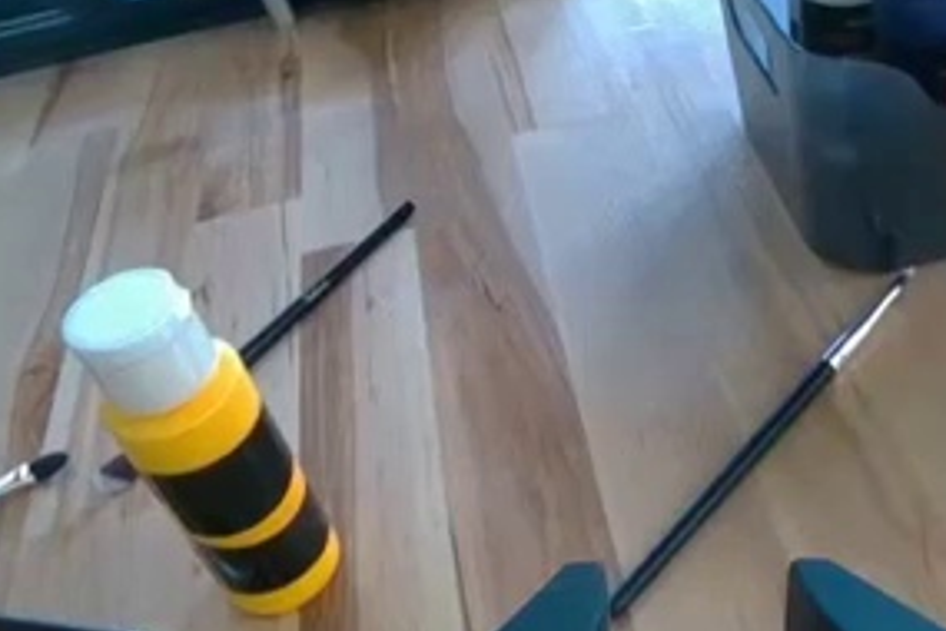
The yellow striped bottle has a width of thirty-two millimetres.
